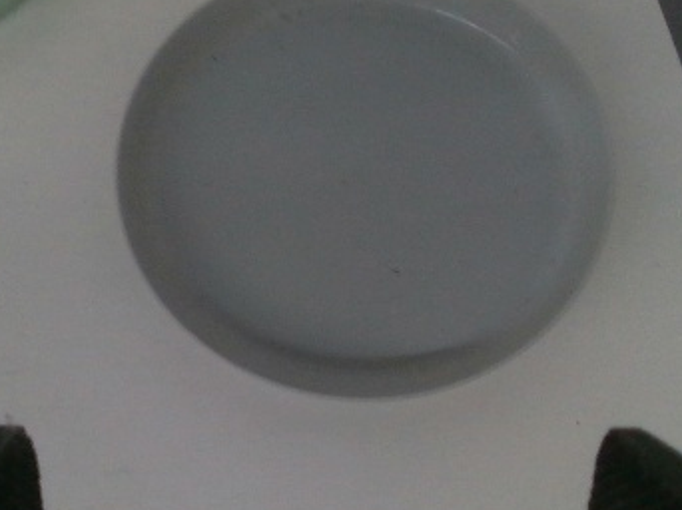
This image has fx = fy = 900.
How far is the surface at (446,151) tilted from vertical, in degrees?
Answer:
89°
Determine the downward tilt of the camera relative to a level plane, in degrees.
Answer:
70°
